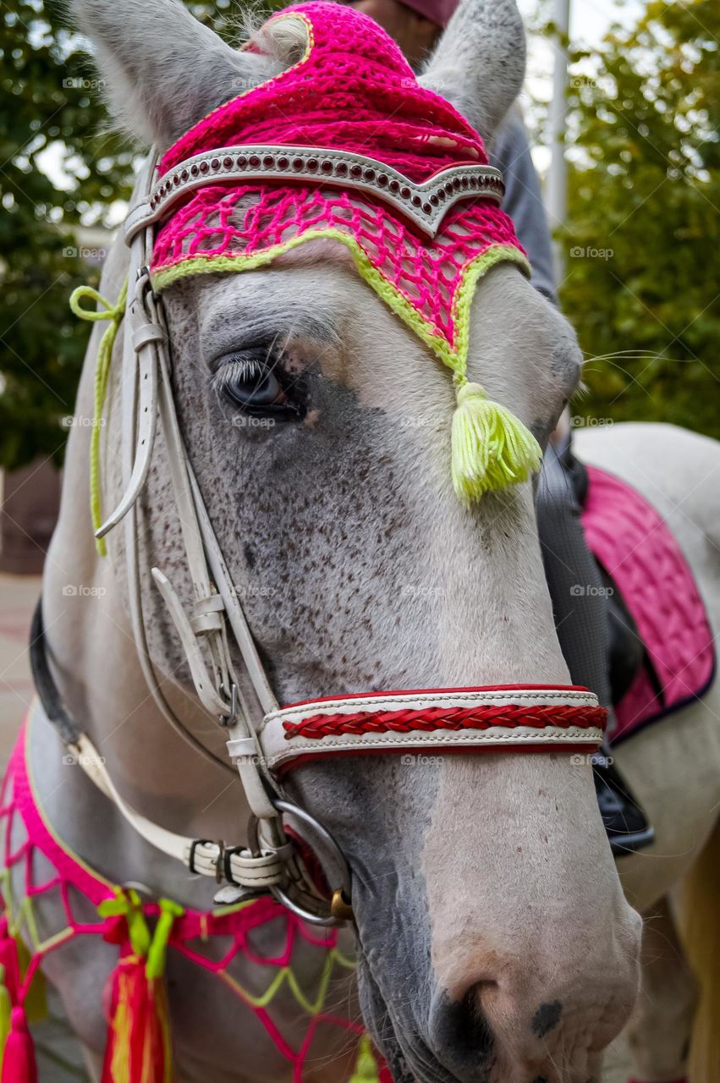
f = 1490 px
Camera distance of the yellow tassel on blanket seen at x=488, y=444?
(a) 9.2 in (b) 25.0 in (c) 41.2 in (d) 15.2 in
c
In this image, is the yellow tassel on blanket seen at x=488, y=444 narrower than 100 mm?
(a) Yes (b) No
a
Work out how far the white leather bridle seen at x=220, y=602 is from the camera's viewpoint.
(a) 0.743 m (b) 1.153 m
b
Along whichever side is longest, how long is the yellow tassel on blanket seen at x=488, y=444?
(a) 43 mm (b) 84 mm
b
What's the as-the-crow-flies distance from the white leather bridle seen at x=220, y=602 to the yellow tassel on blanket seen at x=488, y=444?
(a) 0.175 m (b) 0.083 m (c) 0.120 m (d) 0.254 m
d
